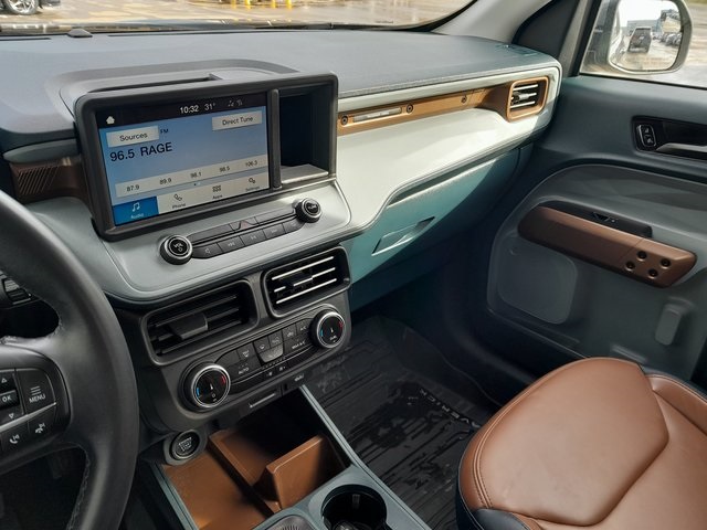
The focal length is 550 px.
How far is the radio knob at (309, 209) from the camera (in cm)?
63.8
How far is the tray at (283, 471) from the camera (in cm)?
82.2
